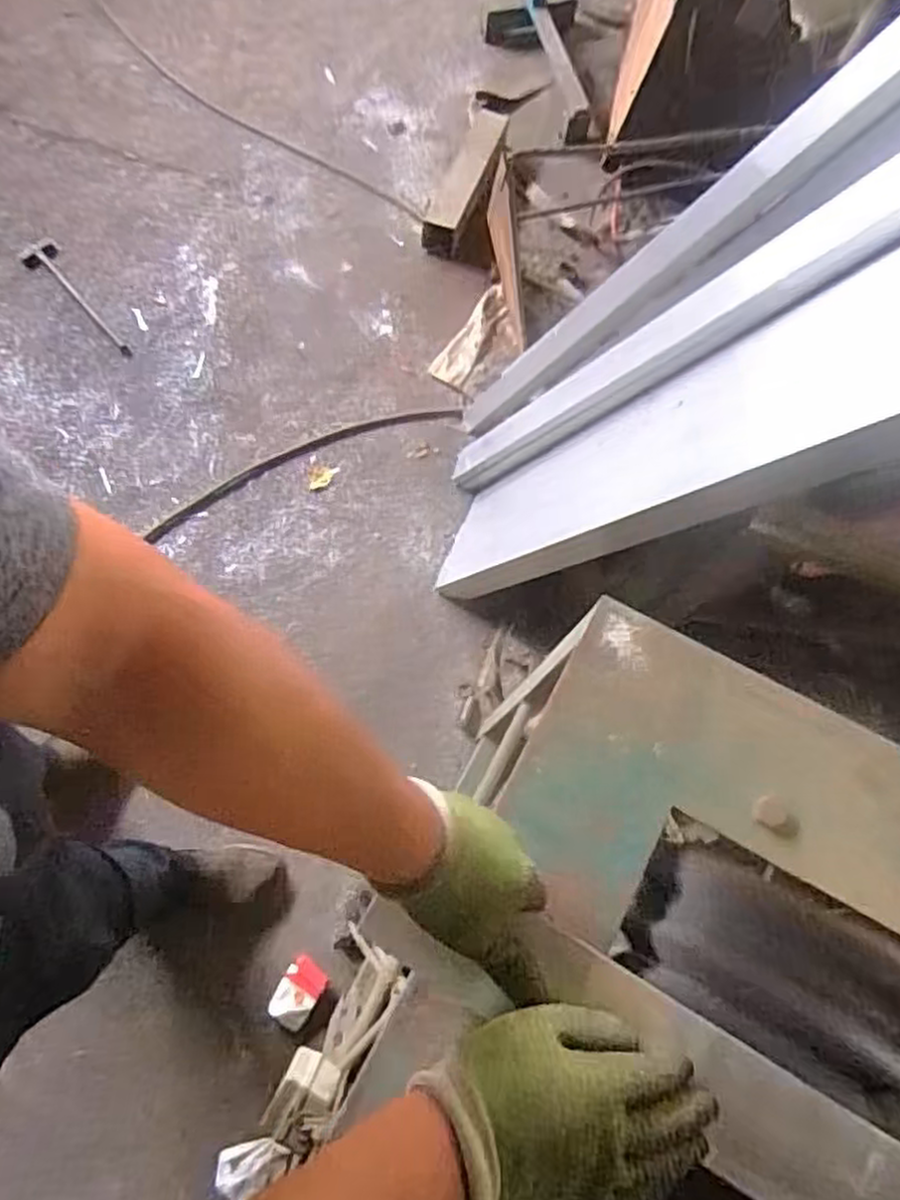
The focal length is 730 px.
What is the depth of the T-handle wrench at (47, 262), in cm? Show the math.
Opposite edges: (21, 253), (133, 353)
Physical size parallel to the image plane ≈ 34.4 cm
Apparent size = √((133 − 21)² + (353 − 253)²) = 150 px
Depth = focal length × physical size / apparent size = 730 × 34.4 / 150 = 167.4 cm
